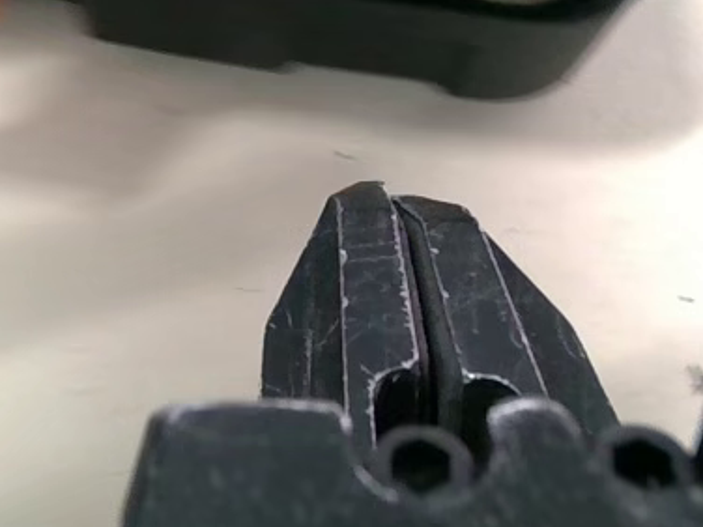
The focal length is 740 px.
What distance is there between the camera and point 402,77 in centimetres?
13.7

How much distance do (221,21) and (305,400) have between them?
79mm

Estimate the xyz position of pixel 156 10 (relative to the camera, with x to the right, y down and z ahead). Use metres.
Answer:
(-0.032, -0.042, 0.118)

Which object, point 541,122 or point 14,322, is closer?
point 14,322

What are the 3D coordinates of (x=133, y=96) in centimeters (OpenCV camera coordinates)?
(-3.9, -3.0, 13.0)

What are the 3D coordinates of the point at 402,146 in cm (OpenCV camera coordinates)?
(1.0, -2.2, 13.6)

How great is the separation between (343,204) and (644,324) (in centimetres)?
7.2

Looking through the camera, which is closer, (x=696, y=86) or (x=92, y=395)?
(x=92, y=395)

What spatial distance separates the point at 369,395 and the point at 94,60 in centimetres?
9.8

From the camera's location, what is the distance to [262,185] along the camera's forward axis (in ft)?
0.416

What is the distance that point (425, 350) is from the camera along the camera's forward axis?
6.7 centimetres

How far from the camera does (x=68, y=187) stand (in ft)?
0.402

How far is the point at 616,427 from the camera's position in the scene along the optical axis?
0.061 meters

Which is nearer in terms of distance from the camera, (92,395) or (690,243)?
(92,395)

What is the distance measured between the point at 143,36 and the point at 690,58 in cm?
11.8

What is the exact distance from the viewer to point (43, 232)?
0.392ft

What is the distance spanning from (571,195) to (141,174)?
0.078 meters

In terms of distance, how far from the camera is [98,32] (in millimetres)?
124

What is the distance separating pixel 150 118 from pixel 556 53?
7.4cm

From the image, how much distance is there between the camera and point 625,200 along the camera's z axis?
14.1 cm

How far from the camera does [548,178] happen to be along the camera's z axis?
0.140 m
